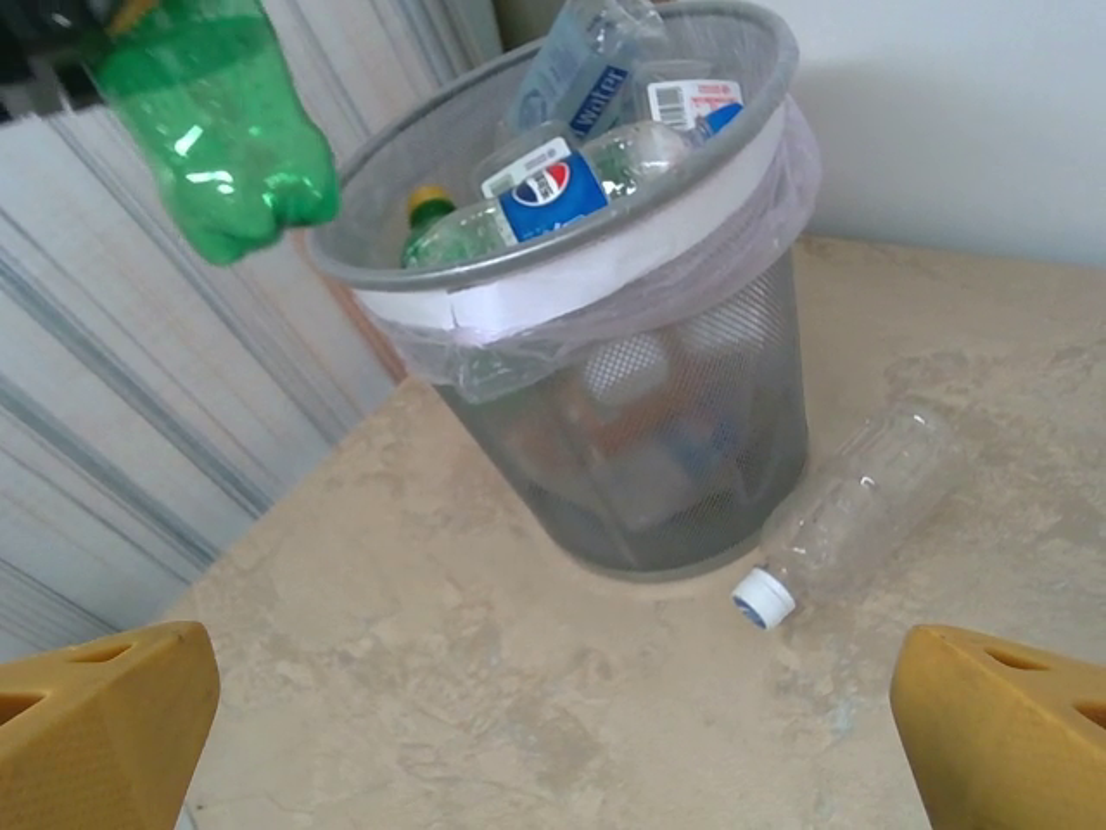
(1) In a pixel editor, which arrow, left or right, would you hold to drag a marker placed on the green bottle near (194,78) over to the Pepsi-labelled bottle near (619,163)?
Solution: right
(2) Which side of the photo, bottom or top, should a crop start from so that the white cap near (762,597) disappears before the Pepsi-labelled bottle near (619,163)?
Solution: bottom
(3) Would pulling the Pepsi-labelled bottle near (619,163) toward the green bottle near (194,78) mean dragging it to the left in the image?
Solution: yes
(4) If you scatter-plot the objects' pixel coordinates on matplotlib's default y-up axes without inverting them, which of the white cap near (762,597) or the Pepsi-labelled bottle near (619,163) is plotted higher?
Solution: the white cap
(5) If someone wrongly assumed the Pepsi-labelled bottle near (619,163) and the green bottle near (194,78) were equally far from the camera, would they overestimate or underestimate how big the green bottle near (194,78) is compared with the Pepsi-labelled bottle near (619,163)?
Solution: overestimate
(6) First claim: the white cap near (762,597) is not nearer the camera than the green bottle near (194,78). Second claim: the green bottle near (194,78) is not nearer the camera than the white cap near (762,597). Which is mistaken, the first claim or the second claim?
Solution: the second claim
